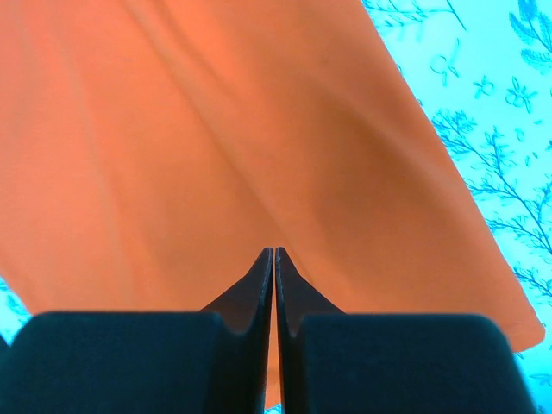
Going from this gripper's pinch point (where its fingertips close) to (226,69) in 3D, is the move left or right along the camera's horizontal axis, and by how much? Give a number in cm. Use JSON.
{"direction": "left", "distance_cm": 2.7}

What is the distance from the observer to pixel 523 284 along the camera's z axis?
197mm

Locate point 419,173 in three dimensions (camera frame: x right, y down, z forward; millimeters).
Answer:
(78, -20, 183)

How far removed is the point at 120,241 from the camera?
244 mm

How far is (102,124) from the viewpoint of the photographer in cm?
21.8

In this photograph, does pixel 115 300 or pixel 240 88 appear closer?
pixel 240 88

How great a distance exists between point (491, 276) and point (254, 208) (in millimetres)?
147

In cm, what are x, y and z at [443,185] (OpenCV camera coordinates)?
(9.2, -1.4, 18.4)

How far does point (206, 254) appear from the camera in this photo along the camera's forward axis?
232mm

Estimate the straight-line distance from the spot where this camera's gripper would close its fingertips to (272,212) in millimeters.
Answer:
67

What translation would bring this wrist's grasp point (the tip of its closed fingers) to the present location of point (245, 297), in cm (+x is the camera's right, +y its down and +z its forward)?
(-0.7, 0.4, -6.0)

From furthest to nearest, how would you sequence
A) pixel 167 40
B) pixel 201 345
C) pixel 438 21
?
pixel 167 40 > pixel 438 21 > pixel 201 345

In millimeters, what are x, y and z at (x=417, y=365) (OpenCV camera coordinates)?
(13, 14, 30)

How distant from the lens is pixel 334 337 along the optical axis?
0.105 feet

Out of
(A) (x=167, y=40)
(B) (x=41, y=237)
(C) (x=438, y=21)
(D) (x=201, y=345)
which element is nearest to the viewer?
(D) (x=201, y=345)

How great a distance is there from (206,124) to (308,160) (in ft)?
0.214

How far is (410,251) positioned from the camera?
0.662ft

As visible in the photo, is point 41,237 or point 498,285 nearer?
point 498,285

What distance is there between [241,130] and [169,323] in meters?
0.178

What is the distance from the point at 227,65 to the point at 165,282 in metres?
0.155

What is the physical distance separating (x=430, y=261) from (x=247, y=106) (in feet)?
0.466

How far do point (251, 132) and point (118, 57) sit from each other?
9.3 cm

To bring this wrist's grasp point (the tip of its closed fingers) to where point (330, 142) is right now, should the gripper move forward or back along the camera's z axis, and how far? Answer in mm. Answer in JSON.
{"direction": "forward", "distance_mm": 42}

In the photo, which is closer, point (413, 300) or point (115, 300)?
point (413, 300)

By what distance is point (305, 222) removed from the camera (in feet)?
0.694

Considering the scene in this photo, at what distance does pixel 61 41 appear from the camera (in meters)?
0.206

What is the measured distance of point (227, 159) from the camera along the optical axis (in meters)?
0.209
